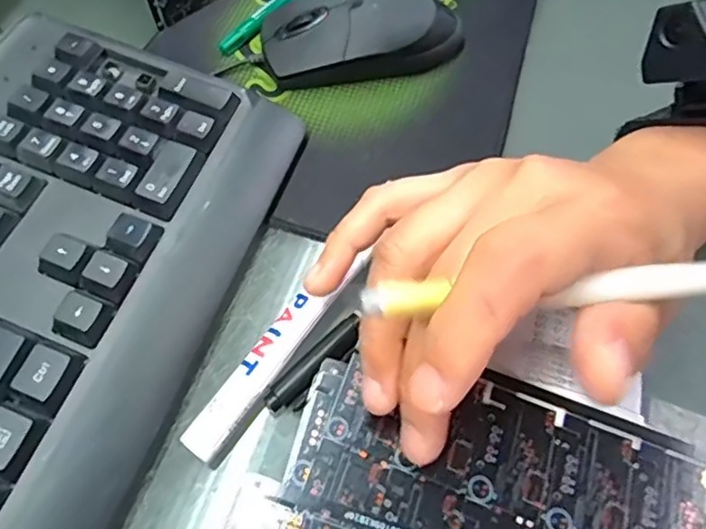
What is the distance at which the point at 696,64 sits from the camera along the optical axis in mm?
225

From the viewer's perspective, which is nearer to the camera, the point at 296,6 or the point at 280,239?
the point at 280,239

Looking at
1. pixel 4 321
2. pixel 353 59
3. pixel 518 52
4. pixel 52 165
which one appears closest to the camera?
pixel 4 321

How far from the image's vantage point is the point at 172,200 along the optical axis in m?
0.26

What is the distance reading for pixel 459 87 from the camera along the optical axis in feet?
1.10

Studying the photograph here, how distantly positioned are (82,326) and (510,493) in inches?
6.34

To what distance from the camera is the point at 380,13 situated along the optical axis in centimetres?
30.9

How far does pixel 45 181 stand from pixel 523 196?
7.96 inches

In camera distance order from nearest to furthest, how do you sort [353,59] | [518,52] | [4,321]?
1. [4,321]
2. [353,59]
3. [518,52]

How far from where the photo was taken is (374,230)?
0.710 feet

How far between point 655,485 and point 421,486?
0.238ft

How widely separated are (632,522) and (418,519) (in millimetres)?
64

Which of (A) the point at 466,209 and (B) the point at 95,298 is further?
(B) the point at 95,298

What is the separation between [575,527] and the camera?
0.20 m

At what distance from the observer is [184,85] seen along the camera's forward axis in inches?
11.25

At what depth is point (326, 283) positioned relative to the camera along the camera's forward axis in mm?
213

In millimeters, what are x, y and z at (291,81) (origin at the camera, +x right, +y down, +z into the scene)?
(-34, -100, 320)

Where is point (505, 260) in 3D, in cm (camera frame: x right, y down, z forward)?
(3.7, -0.2, 15.4)

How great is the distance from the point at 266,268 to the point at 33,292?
9.8cm

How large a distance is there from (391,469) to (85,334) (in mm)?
123

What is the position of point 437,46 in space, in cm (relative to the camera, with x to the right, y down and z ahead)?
(4.5, -11.8, 32.2)

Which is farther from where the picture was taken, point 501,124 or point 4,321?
point 501,124

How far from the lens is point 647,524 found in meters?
0.20
